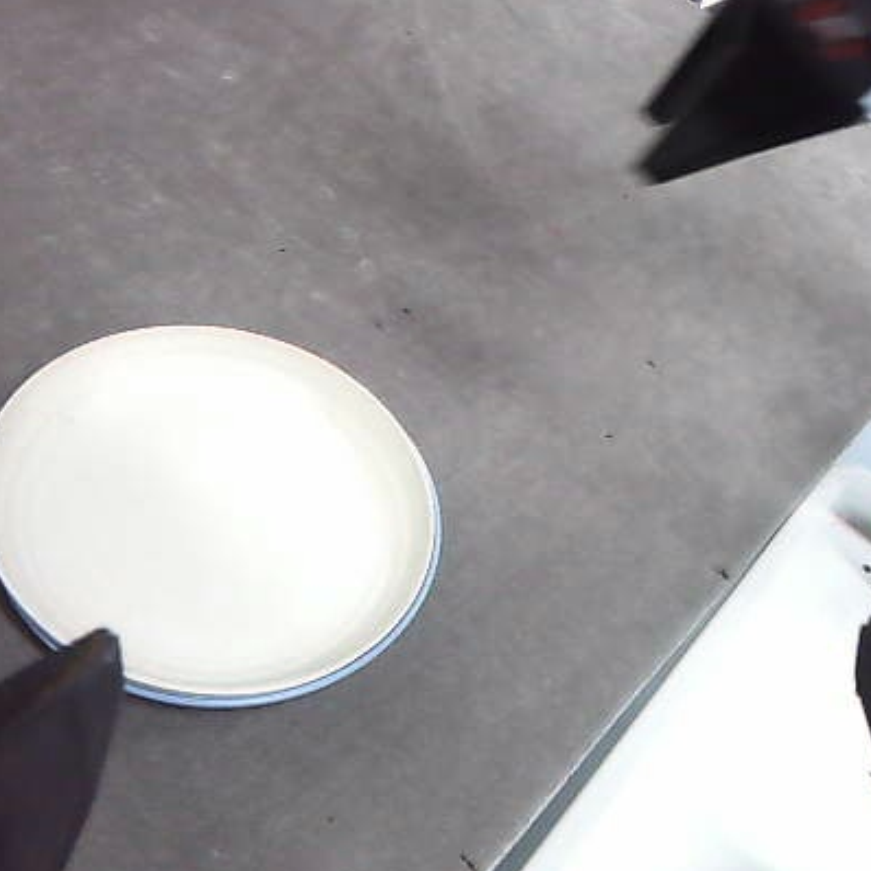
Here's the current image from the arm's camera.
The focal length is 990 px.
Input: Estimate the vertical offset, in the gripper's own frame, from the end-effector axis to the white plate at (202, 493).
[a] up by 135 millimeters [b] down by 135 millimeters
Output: [b] down by 135 millimeters
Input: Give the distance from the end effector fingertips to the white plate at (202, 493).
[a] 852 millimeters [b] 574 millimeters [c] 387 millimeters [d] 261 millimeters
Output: [c] 387 millimeters
